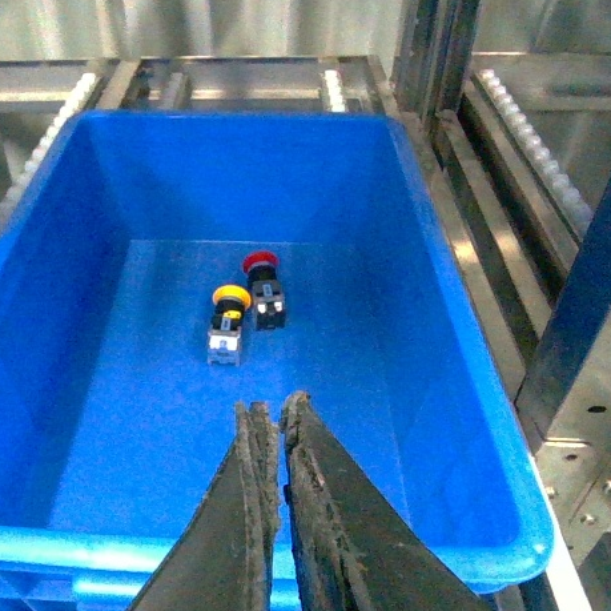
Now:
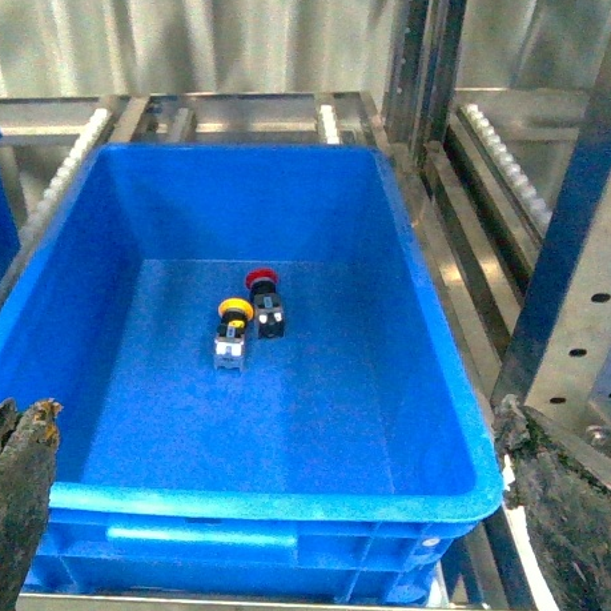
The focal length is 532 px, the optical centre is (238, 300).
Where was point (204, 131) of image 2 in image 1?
[200, 97]
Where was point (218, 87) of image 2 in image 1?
[215, 50]
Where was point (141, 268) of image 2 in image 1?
[128, 249]
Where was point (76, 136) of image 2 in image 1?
[61, 103]
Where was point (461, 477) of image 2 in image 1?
[500, 517]
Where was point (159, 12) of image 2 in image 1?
out of view
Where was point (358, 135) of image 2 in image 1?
[365, 102]
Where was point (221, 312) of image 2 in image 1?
[215, 300]
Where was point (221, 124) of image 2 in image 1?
[218, 90]
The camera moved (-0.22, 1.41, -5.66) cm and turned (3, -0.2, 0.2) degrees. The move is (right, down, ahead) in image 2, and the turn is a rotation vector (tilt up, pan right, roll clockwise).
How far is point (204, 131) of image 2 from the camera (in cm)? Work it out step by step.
Match in image 1: (200, 97)
Lens distortion: small
Without the rotation = (200, 97) rotated by (-3, 0.2, -0.2) degrees = (202, 128)
Shift in y = 128 - 131 = -3 px, too small to triangulate
Depth by eye ≈ 116.3 cm
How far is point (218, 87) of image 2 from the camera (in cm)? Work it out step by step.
Match in image 1: (215, 50)
Lens distortion: small
Without the rotation = (215, 50) rotated by (-3, 0.2, -0.2) degrees = (217, 83)
Shift in y = 83 - 87 = -4 px, too small to triangulate
Depth by eye ≈ 115.6 cm
